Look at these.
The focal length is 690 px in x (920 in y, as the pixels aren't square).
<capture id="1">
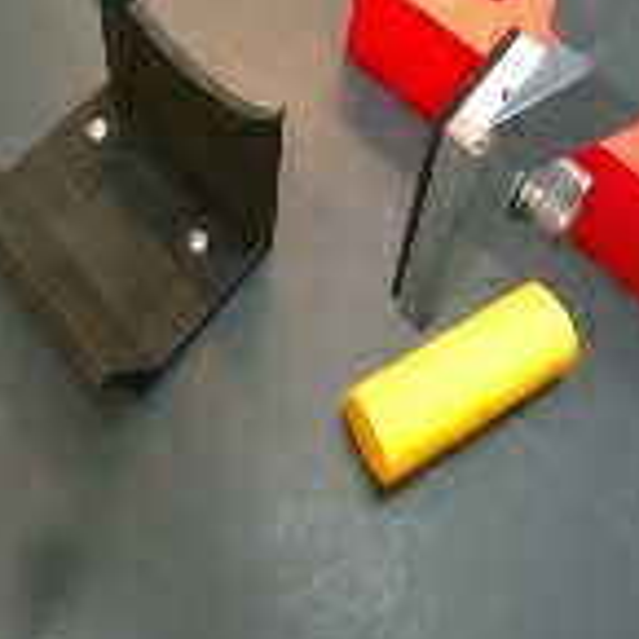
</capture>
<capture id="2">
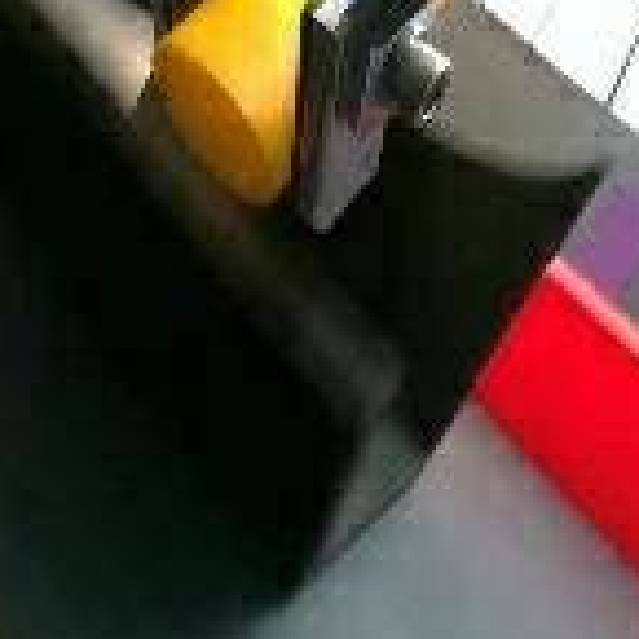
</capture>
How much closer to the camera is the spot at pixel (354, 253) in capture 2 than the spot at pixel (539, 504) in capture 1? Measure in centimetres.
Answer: 12.5 centimeters
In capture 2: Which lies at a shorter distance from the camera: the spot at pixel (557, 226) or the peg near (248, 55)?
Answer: the peg near (248, 55)
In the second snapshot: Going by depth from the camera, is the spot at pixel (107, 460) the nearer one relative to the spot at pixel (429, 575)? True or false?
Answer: true
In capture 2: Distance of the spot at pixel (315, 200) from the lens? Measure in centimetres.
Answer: 12.8 centimeters
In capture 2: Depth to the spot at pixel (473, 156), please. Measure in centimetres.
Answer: 17.4 centimeters
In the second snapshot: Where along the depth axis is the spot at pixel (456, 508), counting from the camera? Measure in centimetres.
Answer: 19.2 centimeters
